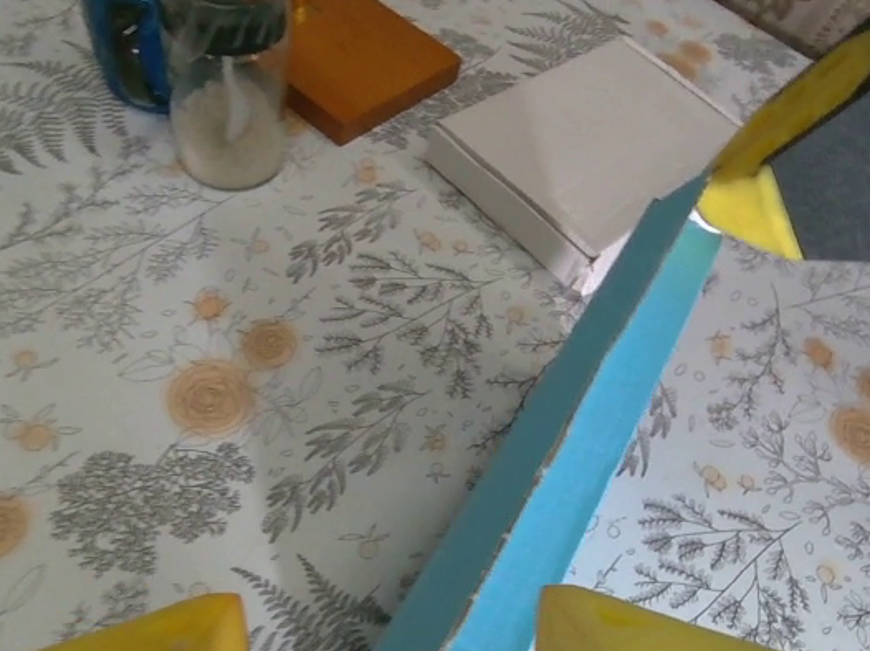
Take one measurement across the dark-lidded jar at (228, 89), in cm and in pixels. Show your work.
Real span ≈ 5.9 cm
Edge pixels: (171, 89), (285, 89)
Apparent span = 285 − 171 = 114 px
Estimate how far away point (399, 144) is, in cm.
42.2
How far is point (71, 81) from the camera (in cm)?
40.3
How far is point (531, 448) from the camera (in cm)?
17.8
